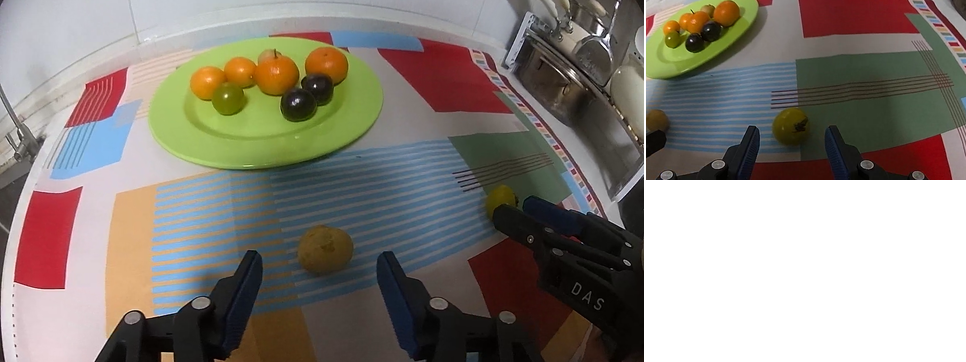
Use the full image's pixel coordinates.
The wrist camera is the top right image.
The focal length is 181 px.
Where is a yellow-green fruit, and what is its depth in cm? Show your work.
Pixel: (791, 126)
Edge pixels: (771, 127), (808, 127)
Apparent size = 808 - 771 = 37 px
Real size ≈ 2.7 cm
Depth = focal length * real size / apparent size = 181 * 2.7 / 37 = 13.2 cm
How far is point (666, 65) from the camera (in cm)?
21.0
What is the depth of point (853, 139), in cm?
13.7
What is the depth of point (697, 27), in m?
0.24
